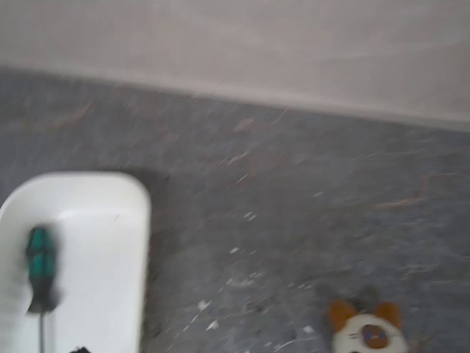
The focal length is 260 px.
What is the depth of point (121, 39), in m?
0.438
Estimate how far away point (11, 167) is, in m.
0.384
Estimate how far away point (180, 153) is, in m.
0.411
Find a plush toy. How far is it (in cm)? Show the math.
Position in the image: (368, 334)
Opposite edges: (333, 342), (407, 344)
Apparent size = √((407 - 333)² + (344 - 342)²) = 74 px
Real size ≈ 7.4 cm
Depth = focal length × real size / apparent size = 260 × 7.4 / 74 = 26.0 cm
